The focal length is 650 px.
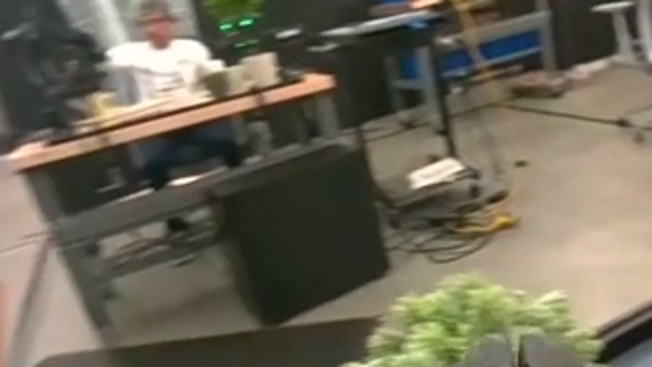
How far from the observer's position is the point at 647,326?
460 millimetres

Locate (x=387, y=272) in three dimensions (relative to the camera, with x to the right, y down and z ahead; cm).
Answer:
(27.5, 38.8, 281.6)

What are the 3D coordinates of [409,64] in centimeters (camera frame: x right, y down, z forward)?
(61.5, -84.6, 471.0)

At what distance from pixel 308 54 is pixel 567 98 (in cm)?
272.4

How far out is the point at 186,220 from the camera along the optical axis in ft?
10.937

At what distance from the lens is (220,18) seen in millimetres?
2936

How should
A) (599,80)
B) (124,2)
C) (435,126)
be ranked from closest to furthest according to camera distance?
(124,2)
(435,126)
(599,80)

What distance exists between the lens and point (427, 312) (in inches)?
12.67

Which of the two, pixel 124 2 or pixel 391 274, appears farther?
pixel 124 2

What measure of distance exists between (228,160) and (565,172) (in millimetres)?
1801

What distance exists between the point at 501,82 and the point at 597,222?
2805 millimetres

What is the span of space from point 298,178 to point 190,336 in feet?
2.624

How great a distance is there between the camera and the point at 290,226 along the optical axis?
2.594 metres

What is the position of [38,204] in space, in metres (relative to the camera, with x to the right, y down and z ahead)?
(-1.042, 0.089, 2.648)

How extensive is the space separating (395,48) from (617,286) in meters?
1.675

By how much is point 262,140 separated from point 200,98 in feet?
1.048

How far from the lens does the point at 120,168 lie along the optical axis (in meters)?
3.127

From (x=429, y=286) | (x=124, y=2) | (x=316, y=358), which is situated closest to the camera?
(x=316, y=358)

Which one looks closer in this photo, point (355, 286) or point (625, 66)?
point (355, 286)

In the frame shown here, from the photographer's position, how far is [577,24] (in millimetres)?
5096

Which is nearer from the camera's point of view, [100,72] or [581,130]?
[100,72]

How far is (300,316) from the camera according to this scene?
2652 millimetres

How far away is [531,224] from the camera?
2.908 metres
